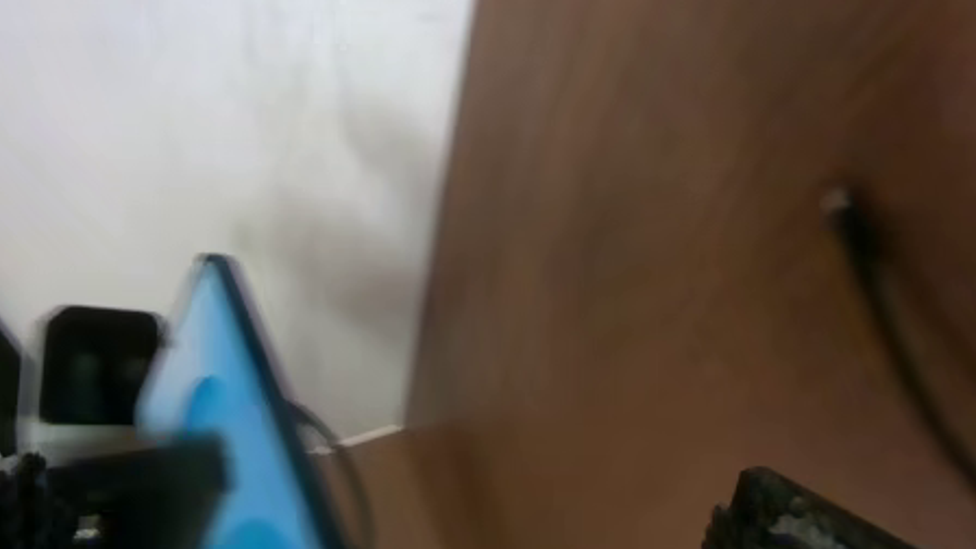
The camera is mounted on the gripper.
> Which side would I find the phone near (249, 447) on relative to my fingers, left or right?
Left
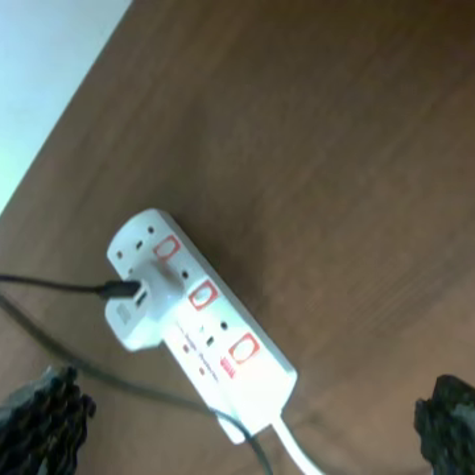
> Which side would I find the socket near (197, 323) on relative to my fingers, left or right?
Left
